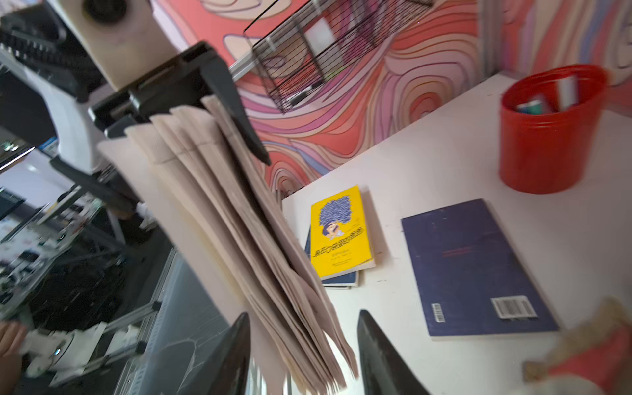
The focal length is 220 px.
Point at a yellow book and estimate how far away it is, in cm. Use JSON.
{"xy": [341, 249], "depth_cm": 48.0}
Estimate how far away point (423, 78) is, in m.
0.65
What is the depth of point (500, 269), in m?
0.34
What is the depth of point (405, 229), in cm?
46.0
